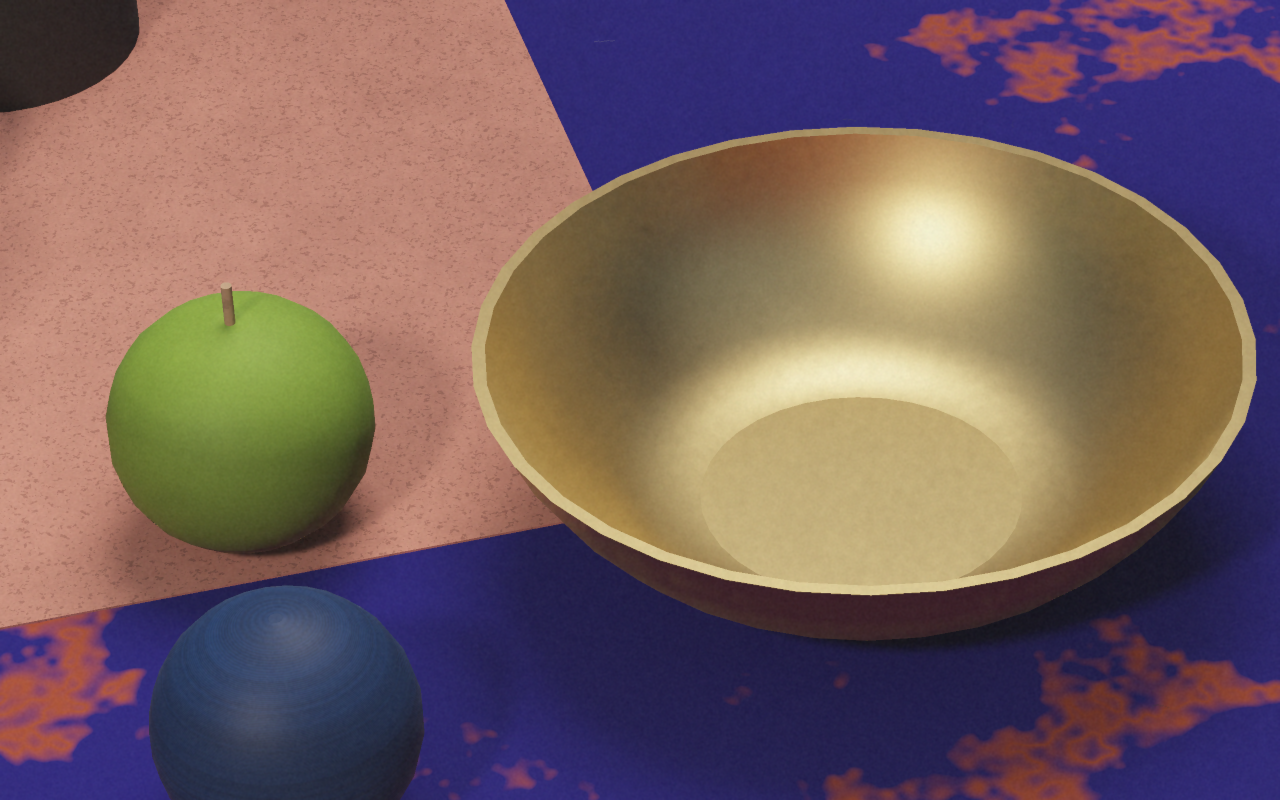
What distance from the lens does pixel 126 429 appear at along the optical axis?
0.887 m

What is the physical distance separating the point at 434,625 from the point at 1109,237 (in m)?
0.185

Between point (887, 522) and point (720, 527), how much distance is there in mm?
38

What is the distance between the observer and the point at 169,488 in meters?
0.884

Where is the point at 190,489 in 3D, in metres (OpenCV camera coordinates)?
(-0.099, 0.020, 0.882)

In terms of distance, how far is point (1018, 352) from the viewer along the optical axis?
946 mm

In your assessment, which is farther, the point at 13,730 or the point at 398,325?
the point at 398,325

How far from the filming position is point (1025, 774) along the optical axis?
2.783 feet

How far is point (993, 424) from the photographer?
937 mm

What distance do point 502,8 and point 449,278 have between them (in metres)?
0.128

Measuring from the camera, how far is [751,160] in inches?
37.69

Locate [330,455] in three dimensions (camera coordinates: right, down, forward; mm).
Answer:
(-69, 12, 887)

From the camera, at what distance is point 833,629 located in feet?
2.763

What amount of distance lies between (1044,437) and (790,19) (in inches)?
8.00

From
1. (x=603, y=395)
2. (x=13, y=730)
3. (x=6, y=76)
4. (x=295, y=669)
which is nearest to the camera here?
(x=295, y=669)

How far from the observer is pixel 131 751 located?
2.827 ft

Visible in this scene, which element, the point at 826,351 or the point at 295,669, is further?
the point at 826,351
